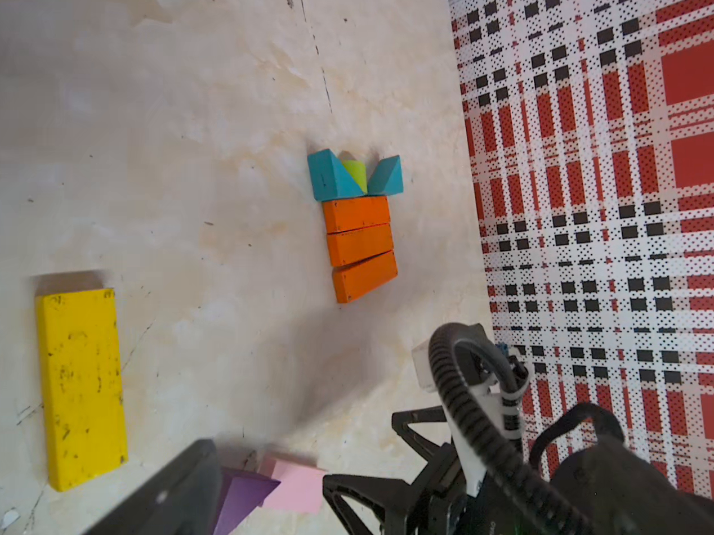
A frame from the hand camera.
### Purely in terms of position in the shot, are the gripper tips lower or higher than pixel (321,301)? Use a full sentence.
In the shot, the gripper tips appear lower than pixel (321,301).

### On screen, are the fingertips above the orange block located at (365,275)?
No.

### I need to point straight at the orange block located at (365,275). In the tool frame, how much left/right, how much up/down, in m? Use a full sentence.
The sideways and vertical offset from the gripper's axis to the orange block located at (365,275) is 0.037 m left and 0.110 m down.

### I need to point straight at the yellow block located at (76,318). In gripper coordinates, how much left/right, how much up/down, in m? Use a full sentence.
The in-plane displacement from the gripper axis to the yellow block located at (76,318) amounts to 0.163 m left and 0.028 m down.

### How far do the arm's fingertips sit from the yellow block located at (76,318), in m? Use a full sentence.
The gap from the gripper tips to the yellow block located at (76,318) is around 0.189 m.

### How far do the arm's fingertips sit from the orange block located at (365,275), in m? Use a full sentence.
The gap from the gripper tips to the orange block located at (365,275) is around 0.290 m.

